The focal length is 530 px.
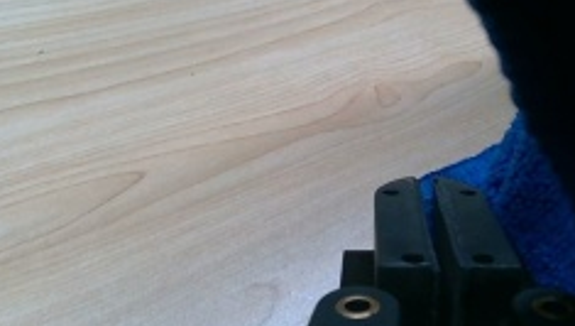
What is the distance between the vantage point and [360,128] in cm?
21.8

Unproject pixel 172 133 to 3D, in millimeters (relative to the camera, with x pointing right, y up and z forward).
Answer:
(-42, 11, 211)

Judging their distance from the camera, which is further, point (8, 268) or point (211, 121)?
point (211, 121)

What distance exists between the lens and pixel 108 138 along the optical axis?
8.22 inches

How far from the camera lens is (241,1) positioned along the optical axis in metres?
0.276

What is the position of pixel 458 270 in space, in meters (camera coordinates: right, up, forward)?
(0.025, -0.016, 0.073)

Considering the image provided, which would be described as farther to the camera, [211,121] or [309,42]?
[309,42]

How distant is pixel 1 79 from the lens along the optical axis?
0.228 meters

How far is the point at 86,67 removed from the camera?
23.5 centimetres

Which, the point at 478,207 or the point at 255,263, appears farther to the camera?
the point at 255,263

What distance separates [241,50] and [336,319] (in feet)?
0.647

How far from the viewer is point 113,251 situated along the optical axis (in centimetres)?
17.5

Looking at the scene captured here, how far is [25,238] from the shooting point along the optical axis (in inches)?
6.99

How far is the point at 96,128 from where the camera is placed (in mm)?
212

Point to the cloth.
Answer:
(537,204)

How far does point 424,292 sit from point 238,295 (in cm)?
9.8

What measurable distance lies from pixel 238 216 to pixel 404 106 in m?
0.091

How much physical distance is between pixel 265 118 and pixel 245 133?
0.038 feet
